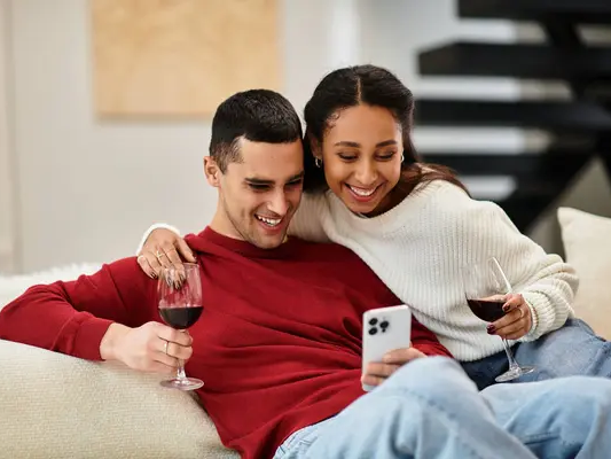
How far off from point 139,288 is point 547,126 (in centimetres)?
282

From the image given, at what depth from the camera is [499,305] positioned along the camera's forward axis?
1.80 m

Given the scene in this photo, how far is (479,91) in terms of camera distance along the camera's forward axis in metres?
5.22

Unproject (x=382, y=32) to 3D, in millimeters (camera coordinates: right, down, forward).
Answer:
(415, -1063, 4927)

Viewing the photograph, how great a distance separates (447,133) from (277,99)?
327cm

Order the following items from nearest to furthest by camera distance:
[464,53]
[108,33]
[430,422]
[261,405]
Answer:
1. [430,422]
2. [261,405]
3. [464,53]
4. [108,33]

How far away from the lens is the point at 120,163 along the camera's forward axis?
4572 millimetres

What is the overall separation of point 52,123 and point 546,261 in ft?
10.1

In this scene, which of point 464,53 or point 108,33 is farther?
point 108,33

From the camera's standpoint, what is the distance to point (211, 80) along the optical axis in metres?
4.64

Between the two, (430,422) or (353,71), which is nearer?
(430,422)

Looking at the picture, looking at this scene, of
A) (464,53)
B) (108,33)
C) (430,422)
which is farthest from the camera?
(108,33)

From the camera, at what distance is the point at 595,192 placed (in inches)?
214

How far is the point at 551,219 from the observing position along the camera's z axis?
534 cm

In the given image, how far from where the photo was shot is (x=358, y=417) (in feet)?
4.83

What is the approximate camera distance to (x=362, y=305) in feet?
6.62

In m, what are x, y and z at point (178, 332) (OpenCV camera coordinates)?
(-0.24, 0.19, 1.72)

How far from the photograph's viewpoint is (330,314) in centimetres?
195

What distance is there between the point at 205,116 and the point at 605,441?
349 centimetres

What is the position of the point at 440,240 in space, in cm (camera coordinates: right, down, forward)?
(30, 2, 200)

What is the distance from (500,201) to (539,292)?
112 inches

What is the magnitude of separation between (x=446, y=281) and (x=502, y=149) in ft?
11.1

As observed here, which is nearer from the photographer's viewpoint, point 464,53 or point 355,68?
point 355,68
